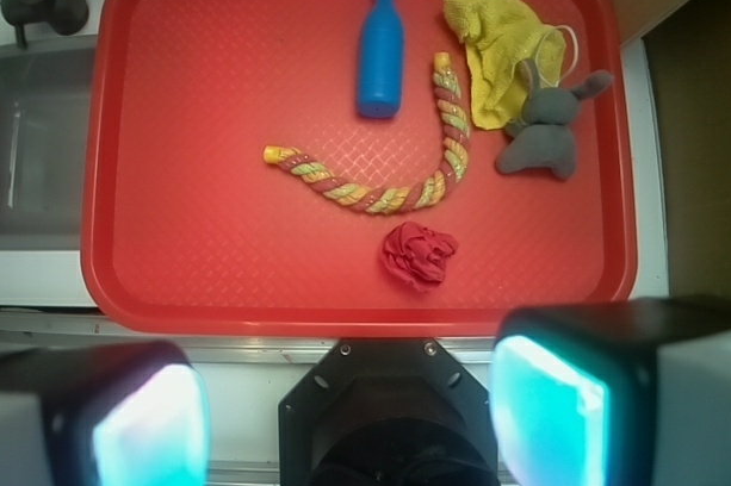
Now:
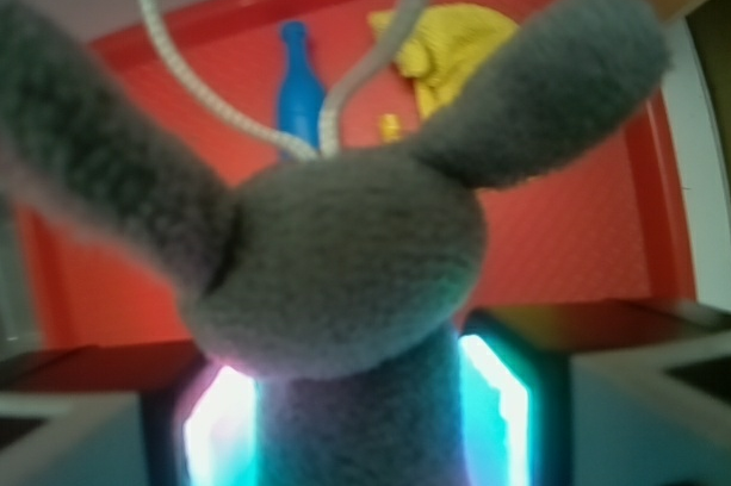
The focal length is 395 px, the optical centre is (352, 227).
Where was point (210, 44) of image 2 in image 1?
out of view
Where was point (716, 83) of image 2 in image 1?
[660, 92]
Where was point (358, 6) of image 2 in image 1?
out of view
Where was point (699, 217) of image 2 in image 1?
[640, 179]
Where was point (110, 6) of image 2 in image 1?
out of view
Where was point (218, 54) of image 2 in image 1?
out of view
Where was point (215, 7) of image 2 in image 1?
out of view
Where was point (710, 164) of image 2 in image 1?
[650, 146]
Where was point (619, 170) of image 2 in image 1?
[589, 135]
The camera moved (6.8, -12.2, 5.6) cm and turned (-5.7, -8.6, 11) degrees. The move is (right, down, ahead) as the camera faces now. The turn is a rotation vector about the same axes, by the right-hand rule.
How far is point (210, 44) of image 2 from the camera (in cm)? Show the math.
Match in image 1: out of view, so can't triangulate
Depth ≈ 27.3 cm
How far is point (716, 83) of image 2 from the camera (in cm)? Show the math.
Match in image 1: (660, 92)
Lens distortion: too large to triangulate
Depth ≈ 22.6 cm
